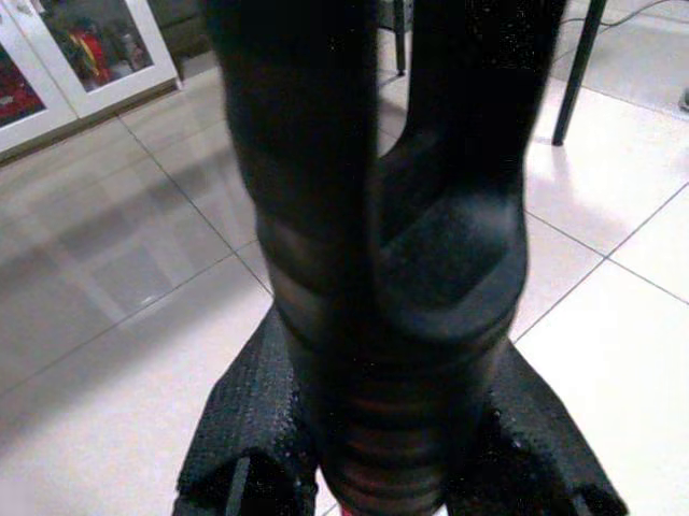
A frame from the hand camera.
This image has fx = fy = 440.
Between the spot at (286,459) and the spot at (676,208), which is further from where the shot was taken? The spot at (676,208) lies farther out.
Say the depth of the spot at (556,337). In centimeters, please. About 78.8 centimetres from the camera.
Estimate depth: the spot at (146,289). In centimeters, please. It's 96.4 centimetres away.
